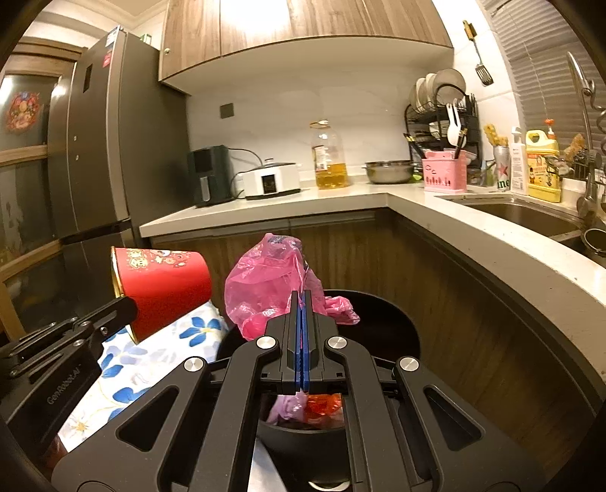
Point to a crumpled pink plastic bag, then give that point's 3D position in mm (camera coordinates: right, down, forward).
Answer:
[269,280], at (-21, 28, 158)

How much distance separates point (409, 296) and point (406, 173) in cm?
63.4

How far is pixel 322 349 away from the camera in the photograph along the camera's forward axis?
8.3 cm

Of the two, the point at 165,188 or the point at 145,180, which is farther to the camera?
the point at 165,188

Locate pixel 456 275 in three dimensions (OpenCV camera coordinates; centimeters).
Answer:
(29.7, 6.5, 36.0)

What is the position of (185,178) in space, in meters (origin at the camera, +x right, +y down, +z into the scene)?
(-0.675, -0.370, 1.212)

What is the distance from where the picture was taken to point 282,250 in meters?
0.154

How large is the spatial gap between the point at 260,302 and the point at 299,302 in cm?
5.7

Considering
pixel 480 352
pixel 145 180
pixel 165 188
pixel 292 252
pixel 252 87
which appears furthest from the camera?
pixel 252 87

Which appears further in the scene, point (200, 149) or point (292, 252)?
point (200, 149)

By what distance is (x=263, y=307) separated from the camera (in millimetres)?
162

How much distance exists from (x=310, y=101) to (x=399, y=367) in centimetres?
137.7

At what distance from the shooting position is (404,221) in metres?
0.647

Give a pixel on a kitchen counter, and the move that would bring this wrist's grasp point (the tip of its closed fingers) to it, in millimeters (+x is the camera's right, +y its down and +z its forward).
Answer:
(474, 227), offset (245, -55, 128)

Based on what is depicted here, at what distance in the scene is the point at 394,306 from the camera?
0.872 ft

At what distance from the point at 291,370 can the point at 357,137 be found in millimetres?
1330

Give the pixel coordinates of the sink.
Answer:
[530, 212]

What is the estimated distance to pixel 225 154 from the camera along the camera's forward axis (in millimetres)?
1123

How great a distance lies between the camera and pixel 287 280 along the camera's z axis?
14.7cm

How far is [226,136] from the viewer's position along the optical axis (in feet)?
4.031

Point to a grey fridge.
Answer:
(106, 151)

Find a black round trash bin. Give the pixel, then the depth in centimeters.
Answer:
[383, 322], 28.6 centimeters
